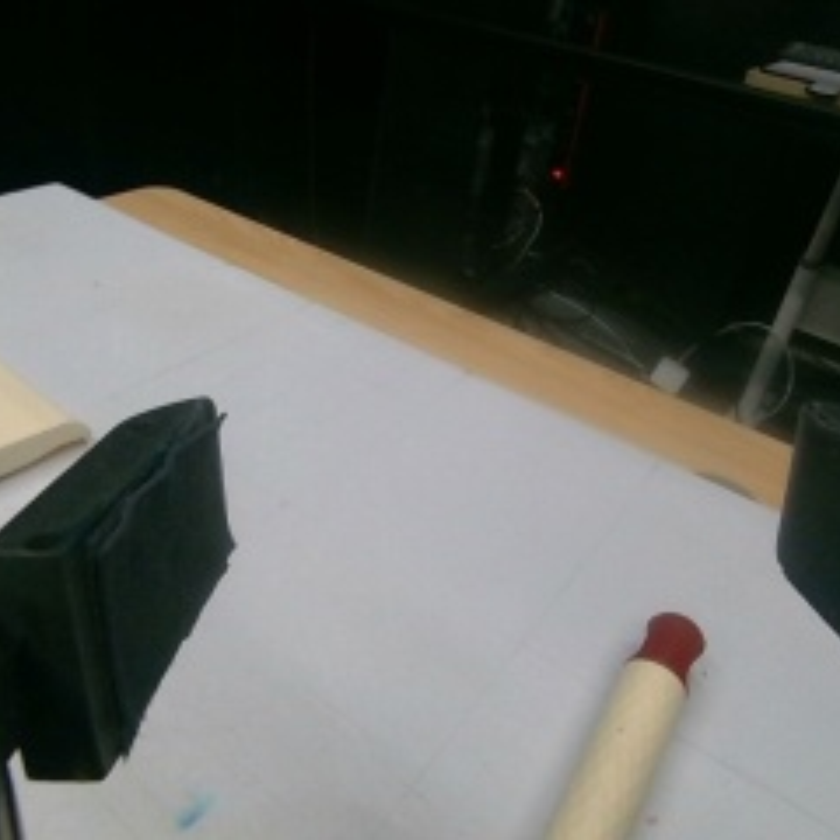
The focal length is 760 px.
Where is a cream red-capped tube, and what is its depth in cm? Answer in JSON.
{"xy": [607, 792], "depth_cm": 22.4}
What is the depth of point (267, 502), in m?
0.34
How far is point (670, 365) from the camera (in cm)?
178.7
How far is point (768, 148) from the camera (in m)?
1.55
